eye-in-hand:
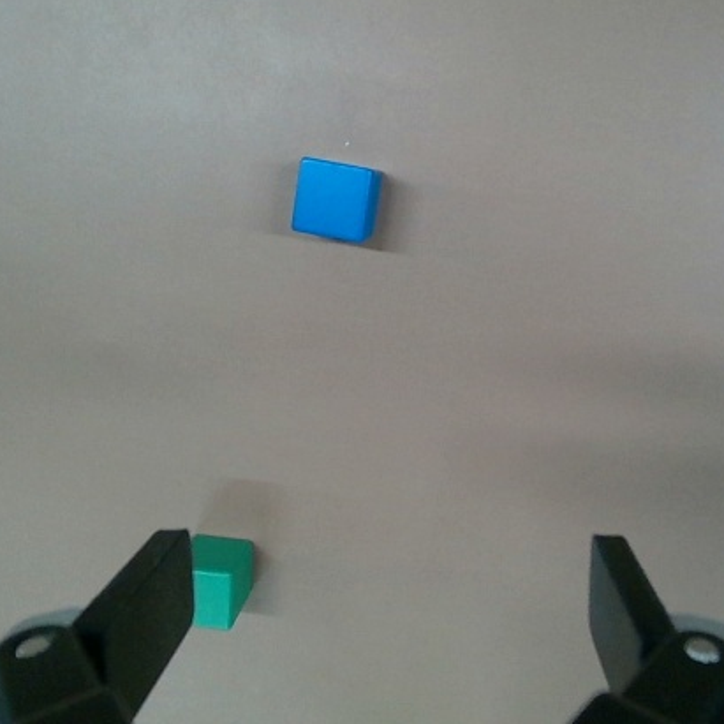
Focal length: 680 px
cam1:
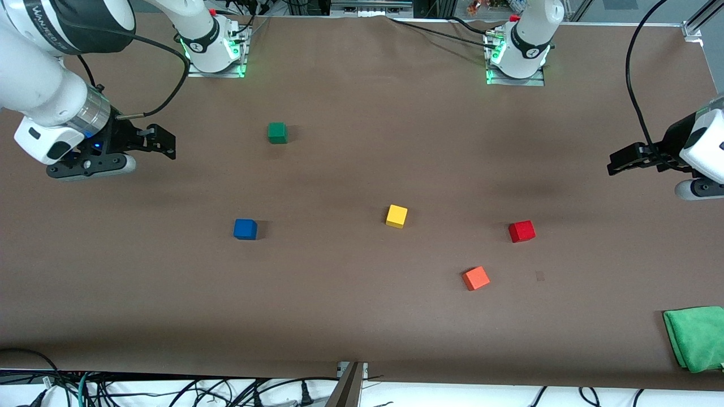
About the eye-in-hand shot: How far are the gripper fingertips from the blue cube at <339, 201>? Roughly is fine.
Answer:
13 inches
